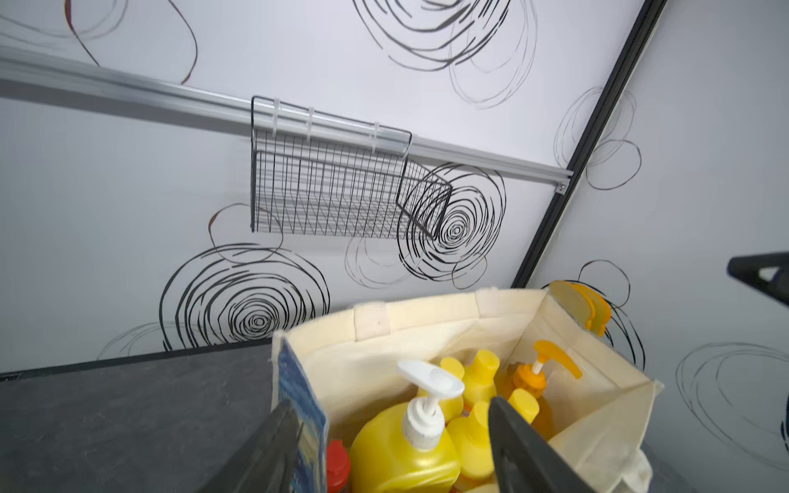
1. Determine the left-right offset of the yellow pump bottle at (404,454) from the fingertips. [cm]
right: 1.0 cm
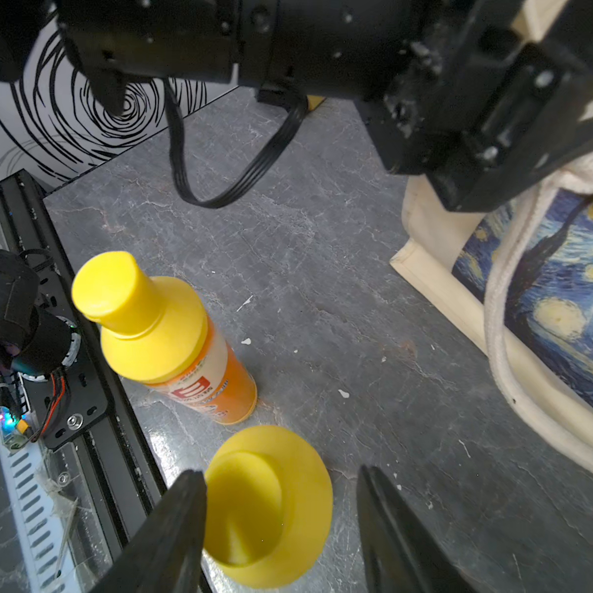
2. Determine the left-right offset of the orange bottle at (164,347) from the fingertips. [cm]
left: 5.7 cm
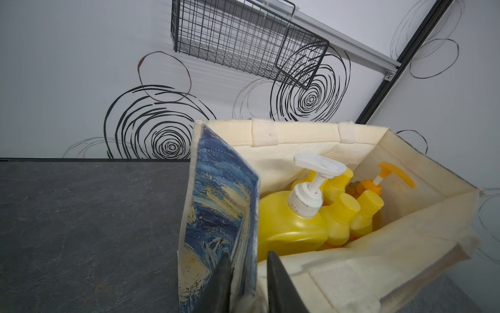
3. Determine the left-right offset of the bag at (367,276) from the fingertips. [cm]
right: 9.1 cm
